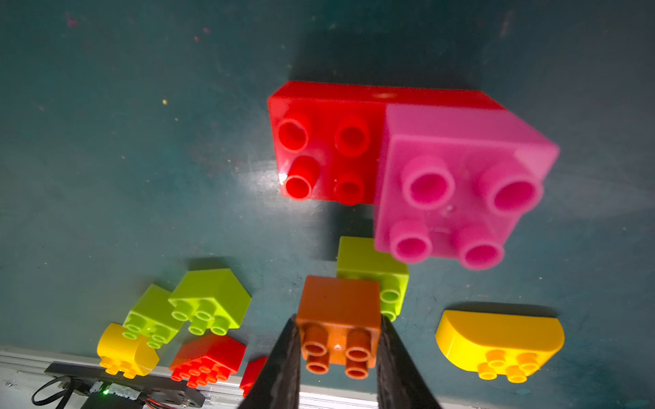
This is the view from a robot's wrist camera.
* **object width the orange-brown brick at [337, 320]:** 30 millimetres
